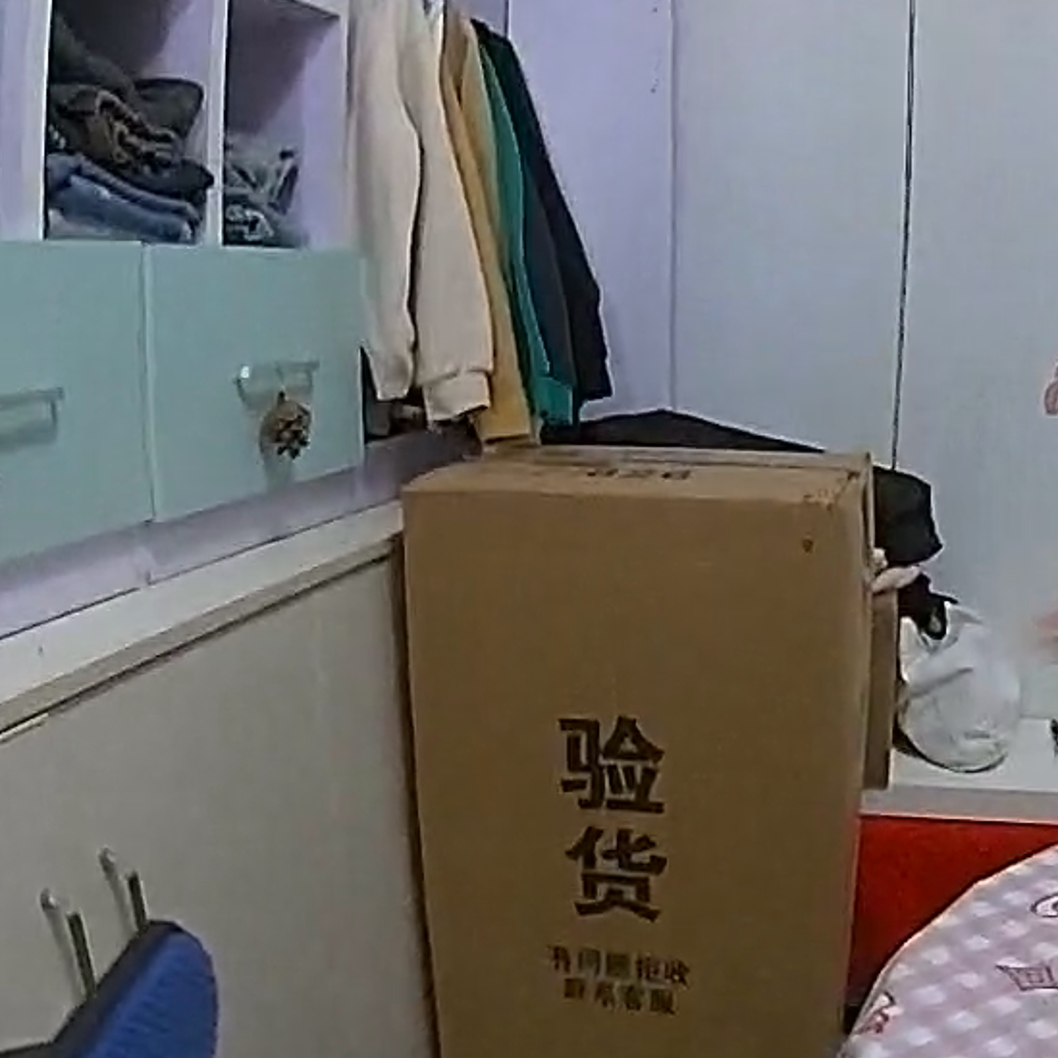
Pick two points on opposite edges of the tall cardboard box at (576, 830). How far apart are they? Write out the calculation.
True size ~ 45.3 cm
Edges: (421, 830), (854, 830)
Apparent size = 854 - 421 = 433 px
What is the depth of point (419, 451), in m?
1.422
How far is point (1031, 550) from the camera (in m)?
1.727
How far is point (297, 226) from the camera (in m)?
1.229
